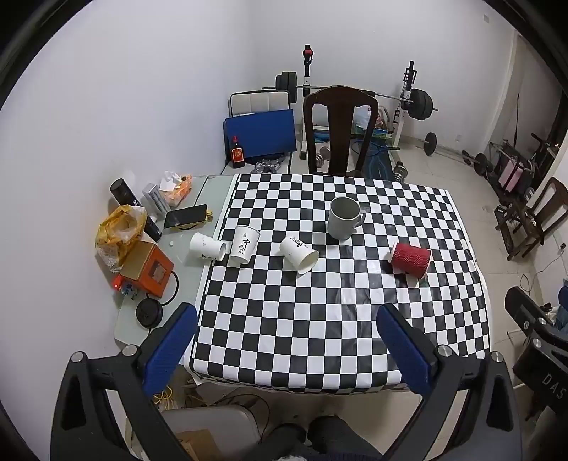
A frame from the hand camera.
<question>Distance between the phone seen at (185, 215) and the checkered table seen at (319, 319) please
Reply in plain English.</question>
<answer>~53.5cm</answer>
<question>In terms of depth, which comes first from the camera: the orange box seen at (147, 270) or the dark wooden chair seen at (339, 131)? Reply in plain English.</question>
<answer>Looks like the orange box.</answer>
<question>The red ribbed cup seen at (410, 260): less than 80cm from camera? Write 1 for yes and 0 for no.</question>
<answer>1</answer>
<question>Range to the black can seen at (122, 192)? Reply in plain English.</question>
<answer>46.7cm.</answer>
